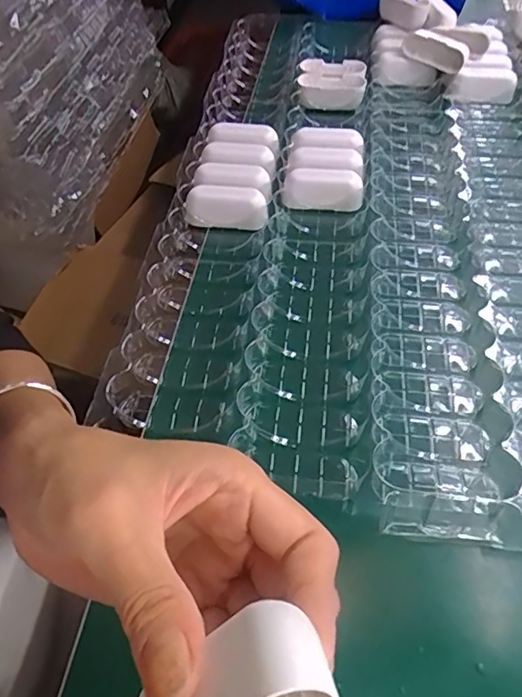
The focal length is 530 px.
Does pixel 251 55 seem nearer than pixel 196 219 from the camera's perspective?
No

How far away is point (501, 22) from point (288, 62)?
0.24 m

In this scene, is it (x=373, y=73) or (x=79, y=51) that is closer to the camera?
(x=373, y=73)

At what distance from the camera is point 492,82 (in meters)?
0.53

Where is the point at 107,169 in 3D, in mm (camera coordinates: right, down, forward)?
(-286, -333, 991)

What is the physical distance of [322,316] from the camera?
14.48 inches

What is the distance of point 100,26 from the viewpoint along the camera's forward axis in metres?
0.93

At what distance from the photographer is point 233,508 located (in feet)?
0.60

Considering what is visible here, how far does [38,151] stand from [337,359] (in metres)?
0.69

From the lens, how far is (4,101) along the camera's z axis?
702 mm

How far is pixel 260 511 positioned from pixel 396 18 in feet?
1.93

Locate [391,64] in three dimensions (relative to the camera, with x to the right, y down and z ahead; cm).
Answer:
(13.8, -29.9, 56.2)

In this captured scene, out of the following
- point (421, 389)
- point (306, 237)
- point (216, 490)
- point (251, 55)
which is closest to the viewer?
point (216, 490)

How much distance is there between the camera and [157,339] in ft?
1.16

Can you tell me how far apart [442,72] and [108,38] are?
27.27 inches

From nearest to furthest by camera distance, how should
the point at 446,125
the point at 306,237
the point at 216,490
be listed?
the point at 216,490, the point at 306,237, the point at 446,125

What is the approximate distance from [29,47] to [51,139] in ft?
0.44

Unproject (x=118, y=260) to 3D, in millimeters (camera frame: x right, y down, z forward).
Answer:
(-231, -143, 864)

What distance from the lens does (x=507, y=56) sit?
54.9 centimetres

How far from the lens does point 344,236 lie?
0.42m

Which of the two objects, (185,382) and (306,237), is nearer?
(185,382)

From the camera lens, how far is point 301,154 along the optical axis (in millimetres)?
446
